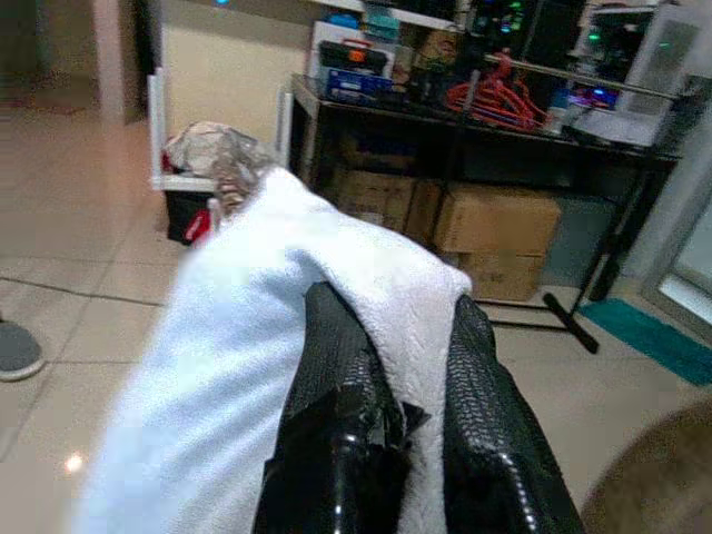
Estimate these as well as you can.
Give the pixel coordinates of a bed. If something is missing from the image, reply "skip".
skip
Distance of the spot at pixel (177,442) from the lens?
11.2 cm
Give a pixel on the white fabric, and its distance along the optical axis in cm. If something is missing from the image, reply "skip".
(213,379), 11.7 cm
